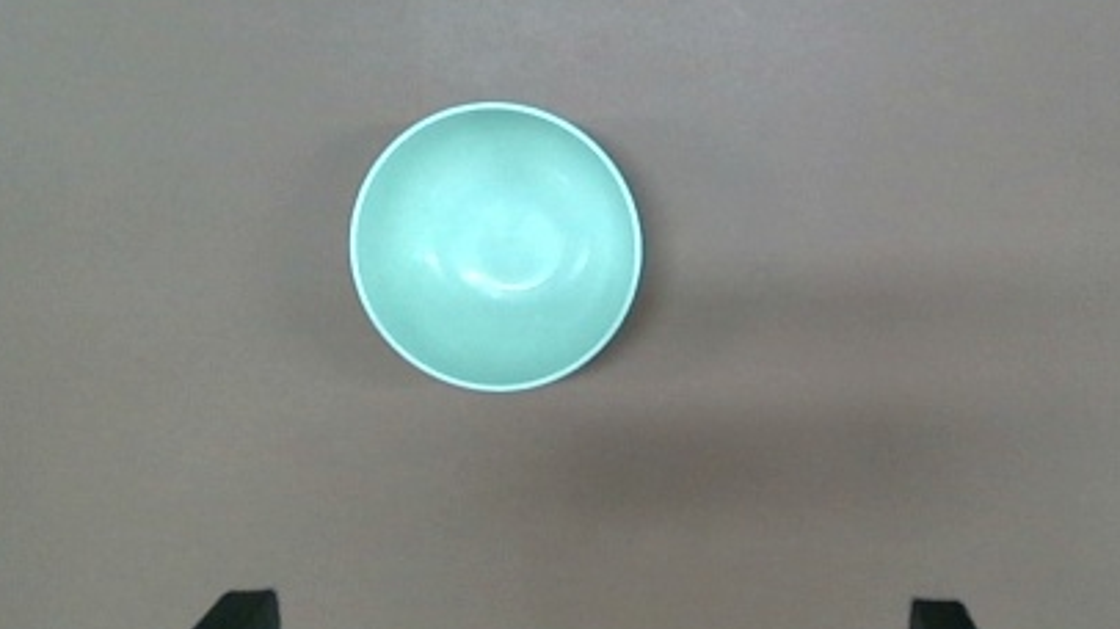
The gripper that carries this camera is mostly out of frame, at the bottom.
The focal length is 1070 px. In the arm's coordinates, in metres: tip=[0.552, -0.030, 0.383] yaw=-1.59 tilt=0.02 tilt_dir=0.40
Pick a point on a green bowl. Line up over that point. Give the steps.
Green bowl: pixel (492, 227)
Going straight down, the gripper lands at: (653, 278)
Error right in the image ≈ -0.081 m
Error up in the image ≈ 0.027 m
Image right, in the arm's axes = (cos(yaw), sin(yaw)) = (cos(-1.59), sin(-1.59)) = (-0.019, -1.000)
Image up, in the arm's axes = (-sin(yaw), cos(yaw)) = (1.000, -0.019)
Move = error right × image right + error up × image up = -0.081 × (-0.019, -1.000) + 0.027 × (1.000, -0.019) = (0.029, 0.080) m
New position = tip + move = (0.552, -0.030) + (0.029, 0.080) = (0.581, 0.050) m
Length of the move = √(0.029² + 0.080²) = 0.085 m
Lined up before moving (within 0.02 m)? 0.085 ≥ 0.02, so no
